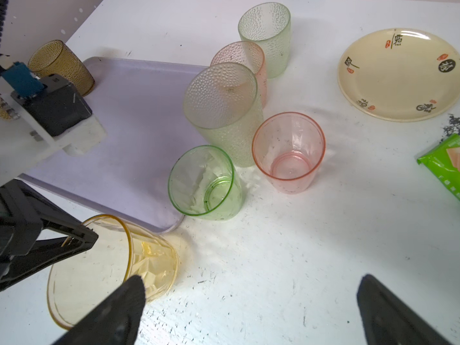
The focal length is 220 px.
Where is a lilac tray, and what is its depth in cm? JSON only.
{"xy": [114, 180], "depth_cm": 34.6}
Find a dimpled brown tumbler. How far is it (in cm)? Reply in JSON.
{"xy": [62, 59], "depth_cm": 38.2}
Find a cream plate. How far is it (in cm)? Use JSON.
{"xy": [402, 70], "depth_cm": 30.8}
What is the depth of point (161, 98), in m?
0.395
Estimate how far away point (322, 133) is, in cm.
21.4
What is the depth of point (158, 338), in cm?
24.7
